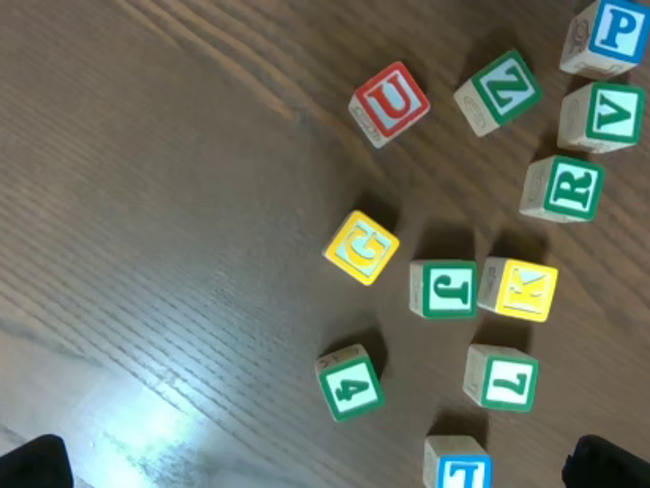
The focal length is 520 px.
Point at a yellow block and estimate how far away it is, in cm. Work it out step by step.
Location: (526, 285)
Edges: (521, 318), (532, 264)
Size in pixels = sqrt((532 - 521)^2 + (318 - 264)^2) = 55 px
Real size: about 3.0 cm
Depth = focal length * real size / size in pixels = 520 * 3.0 / 55 = 28.4 cm
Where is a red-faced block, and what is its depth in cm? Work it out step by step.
Location: (390, 103)
Edges: (371, 80), (405, 128)
Size in pixels = sqrt((405 - 371)^2 + (128 - 80)^2) = 59 px
Real size: about 3.0 cm
Depth = focal length * real size / size in pixels = 520 * 3.0 / 59 = 26.4 cm
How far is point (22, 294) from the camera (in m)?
0.294
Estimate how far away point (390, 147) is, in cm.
29.6
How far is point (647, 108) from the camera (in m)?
0.301
